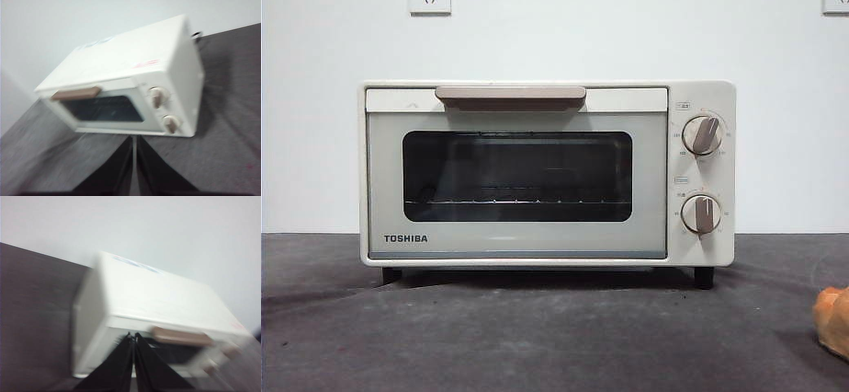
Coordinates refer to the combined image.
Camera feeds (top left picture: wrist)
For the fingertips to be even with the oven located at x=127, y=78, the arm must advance 8 inches.
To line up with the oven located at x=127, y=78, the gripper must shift left.
